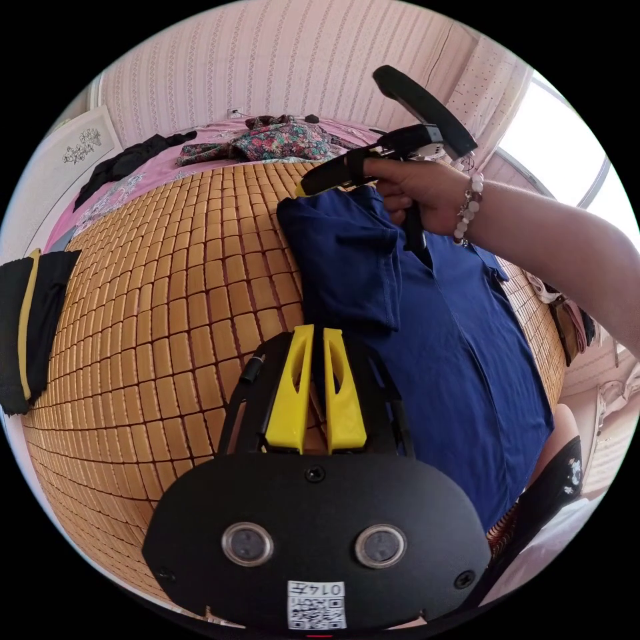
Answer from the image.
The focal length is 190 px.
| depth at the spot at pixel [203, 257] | 19.3 cm |
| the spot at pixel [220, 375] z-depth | 14.9 cm |
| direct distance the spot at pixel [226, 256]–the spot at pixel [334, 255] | 13.1 cm |
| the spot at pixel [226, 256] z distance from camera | 19.9 cm |
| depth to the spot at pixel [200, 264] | 18.9 cm |
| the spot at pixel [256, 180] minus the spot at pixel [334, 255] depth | 7.4 cm |
